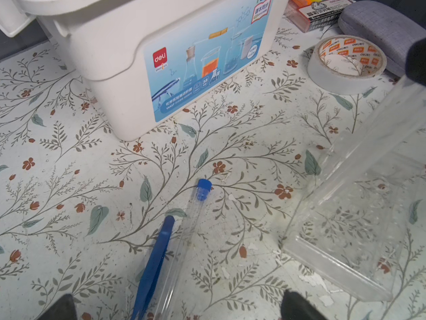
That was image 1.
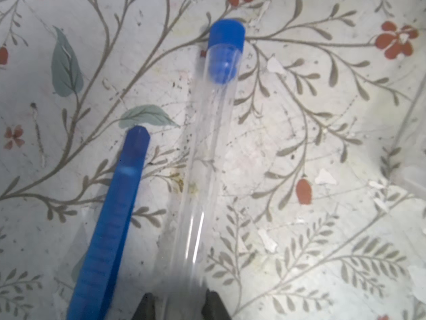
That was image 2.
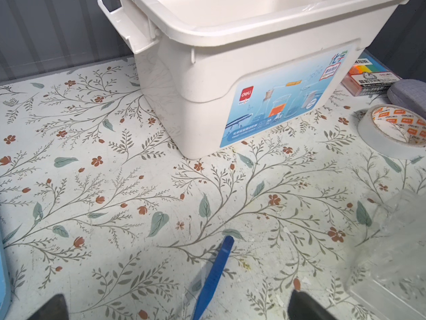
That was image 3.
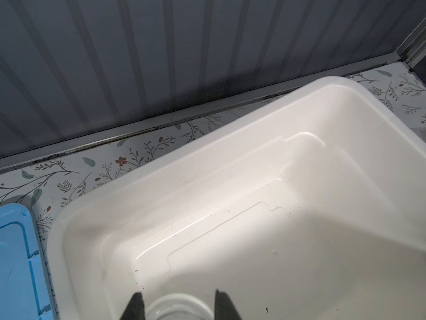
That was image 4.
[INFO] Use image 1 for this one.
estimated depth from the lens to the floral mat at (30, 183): 246 millimeters
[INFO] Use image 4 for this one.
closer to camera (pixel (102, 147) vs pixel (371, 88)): pixel (102, 147)
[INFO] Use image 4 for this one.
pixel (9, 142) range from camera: 361 millimeters
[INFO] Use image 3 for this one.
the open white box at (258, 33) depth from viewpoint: 197 millimeters
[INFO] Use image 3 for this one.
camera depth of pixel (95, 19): 432 millimeters
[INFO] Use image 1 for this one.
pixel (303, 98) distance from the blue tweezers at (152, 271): 286 millimeters
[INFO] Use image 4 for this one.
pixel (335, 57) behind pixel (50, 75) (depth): 229 millimeters
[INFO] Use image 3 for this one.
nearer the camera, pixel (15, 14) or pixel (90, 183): pixel (90, 183)
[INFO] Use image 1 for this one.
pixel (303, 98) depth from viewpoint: 341 millimeters
